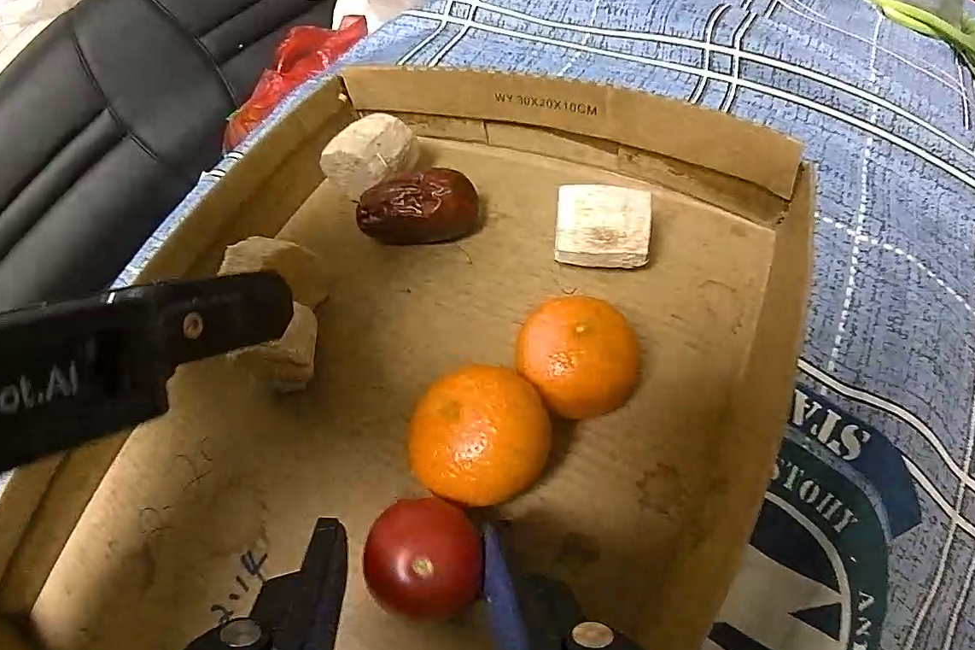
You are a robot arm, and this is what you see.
<question>If the photo is revealed on screen with a downward wipe, which of the wrinkled dark red date or the red tomato seen at x=424, y=557 shows up first? Format: JSON</question>
<answer>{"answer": "the wrinkled dark red date"}</answer>
<question>A rope from the camera is just long enough to reach the wrinkled dark red date. Would it reach the red tomato seen at x=424, y=557 too? Format: JSON</question>
<answer>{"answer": "yes"}</answer>
